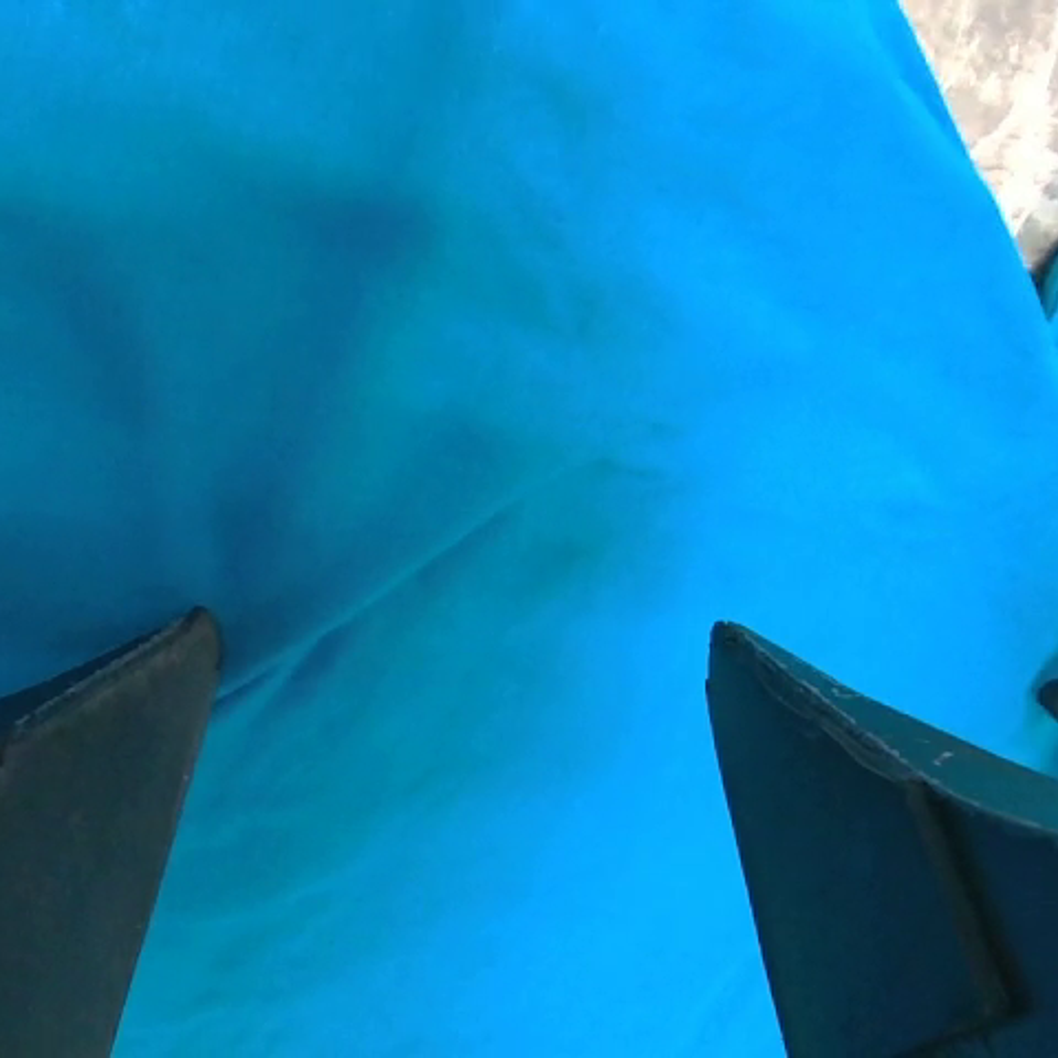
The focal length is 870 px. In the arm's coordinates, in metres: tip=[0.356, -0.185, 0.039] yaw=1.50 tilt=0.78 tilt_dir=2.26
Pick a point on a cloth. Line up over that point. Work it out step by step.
Cloth: at (486, 347)
Spot straight below the gripper: (391, 589)
Error right in the picture ≈ 0.021 m
Error up in the picture ≈ 0.045 m
Picture right, in the arm's axes = (cos(yaw), sin(yaw)) = (cos(1.50), sin(1.50)) = (0.071, 0.997)
Picture up, in the arm's axes = (-sin(yaw), cos(yaw)) = (-0.997, 0.071)
Move = error right × picture right + error up × picture up = 0.021 × (0.071, 0.997) + 0.045 × (-0.997, 0.071) = (-0.043, 0.024) m
Target = tip + move = (0.356, -0.185) + (-0.043, 0.024) = (0.313, -0.161) m
Distance to move = √((-0.043)² + 0.024²) = 0.049 m
Lined up to begin with (within 0.02 m)? 0.049 ≥ 0.02, so no
